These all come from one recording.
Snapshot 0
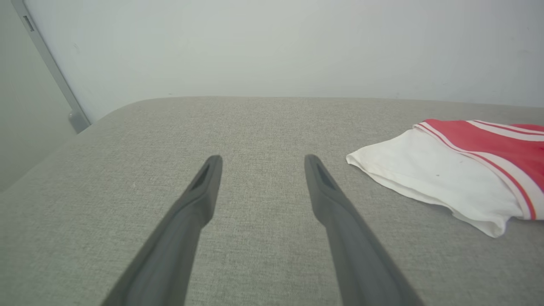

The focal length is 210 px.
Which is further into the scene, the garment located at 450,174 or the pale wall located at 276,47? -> The pale wall
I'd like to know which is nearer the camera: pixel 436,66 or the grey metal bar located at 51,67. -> Pixel 436,66
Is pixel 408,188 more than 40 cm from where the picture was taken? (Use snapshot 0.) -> No
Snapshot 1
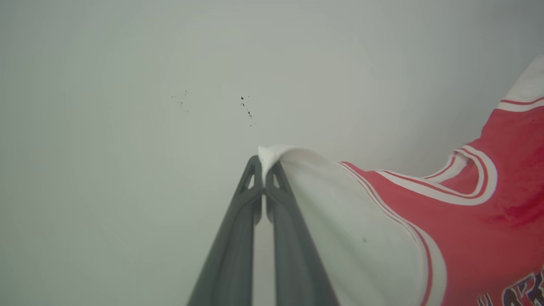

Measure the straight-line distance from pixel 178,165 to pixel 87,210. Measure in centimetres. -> 20.1 cm
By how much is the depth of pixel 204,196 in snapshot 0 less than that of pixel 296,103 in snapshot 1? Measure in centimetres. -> 42.3 cm
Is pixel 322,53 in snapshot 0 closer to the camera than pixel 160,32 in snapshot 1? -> No
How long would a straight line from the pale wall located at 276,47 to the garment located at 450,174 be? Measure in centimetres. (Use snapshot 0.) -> 44.4 cm
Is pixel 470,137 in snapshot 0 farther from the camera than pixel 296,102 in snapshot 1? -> No
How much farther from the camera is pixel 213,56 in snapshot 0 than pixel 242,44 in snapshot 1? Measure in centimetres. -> 8.8 cm
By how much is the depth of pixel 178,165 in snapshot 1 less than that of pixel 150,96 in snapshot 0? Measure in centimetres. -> 17.9 cm
